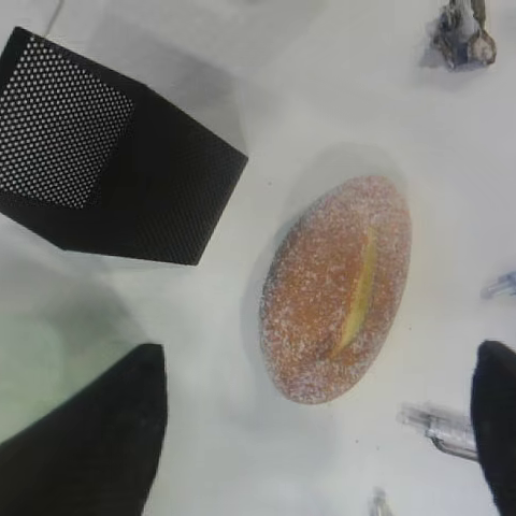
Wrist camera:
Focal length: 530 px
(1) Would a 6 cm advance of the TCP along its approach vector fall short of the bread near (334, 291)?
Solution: yes
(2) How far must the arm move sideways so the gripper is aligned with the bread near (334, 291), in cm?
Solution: right by 0.8 cm
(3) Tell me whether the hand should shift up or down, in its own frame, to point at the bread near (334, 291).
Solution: down
